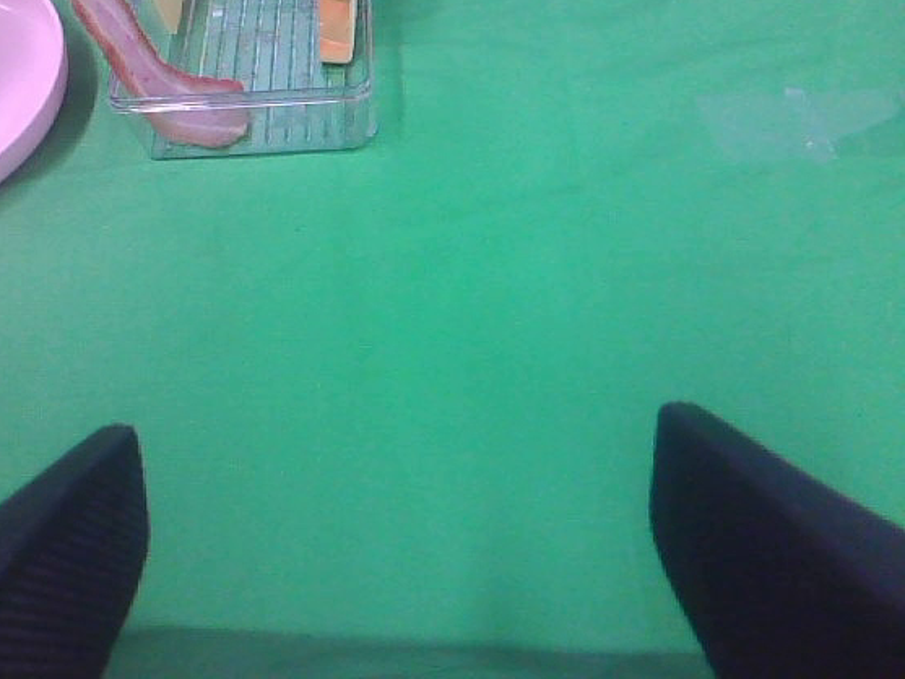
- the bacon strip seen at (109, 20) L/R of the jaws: Left
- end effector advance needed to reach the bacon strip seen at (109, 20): 31.0 cm
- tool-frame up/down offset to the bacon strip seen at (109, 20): Up 3.9 cm
